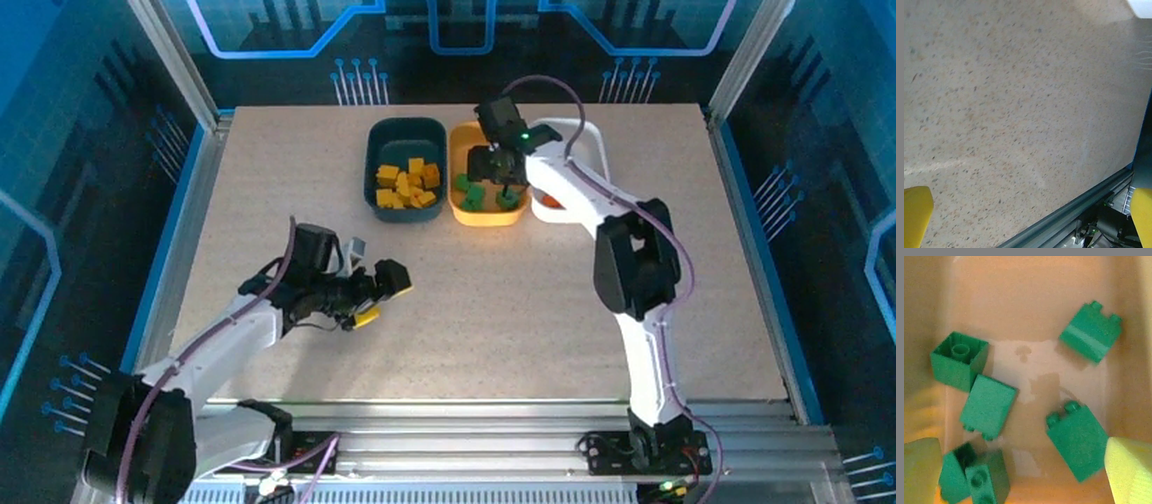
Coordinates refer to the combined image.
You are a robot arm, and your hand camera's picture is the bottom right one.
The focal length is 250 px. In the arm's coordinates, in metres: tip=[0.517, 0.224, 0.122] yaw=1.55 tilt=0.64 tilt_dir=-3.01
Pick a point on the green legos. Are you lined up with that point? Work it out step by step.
Green legos: at (987, 408)
Spot straight below the gripper: (1037, 424)
Gap right in the picture ≈ -0.035 m
Gap up in the picture ≈ 0.012 m
Picture right, in the arm's axes = (cos(yaw), sin(yaw)) = (cos(1.55), sin(1.55)) = (0.021, 1.000)
Picture up, in the arm's axes = (-sin(yaw), cos(yaw)) = (-1.000, 0.021)
Move = gap right * picture right + gap up * picture up = -0.035 * (0.021, 1.000) + 0.012 * (-1.000, 0.021) = (-0.013, -0.035) m
Target = tip + move = (0.517, 0.224) + (-0.013, -0.035) = (0.504, 0.189) m
Distance to move = sqrt((-0.013)^2 + (-0.035)^2) = 0.037 m
Lined up (within 0.02 m)? 0.037 >= 0.02, so no
